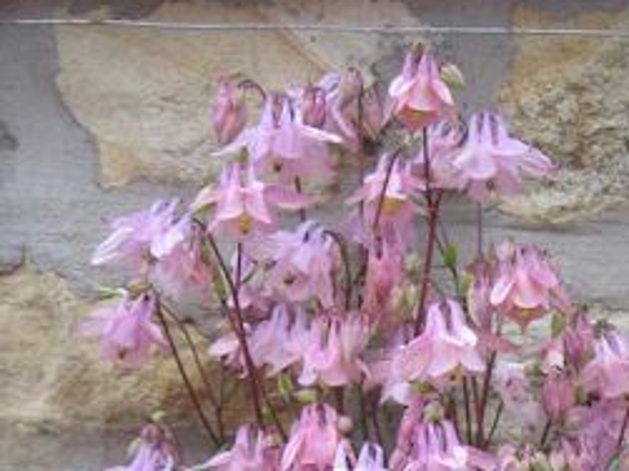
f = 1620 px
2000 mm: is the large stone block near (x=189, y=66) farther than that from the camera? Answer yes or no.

no

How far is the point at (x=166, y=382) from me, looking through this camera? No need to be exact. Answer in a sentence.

I'd estimate 1054 mm.

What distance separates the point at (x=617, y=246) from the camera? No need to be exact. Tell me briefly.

Roughly 1087 mm from the viewpoint.

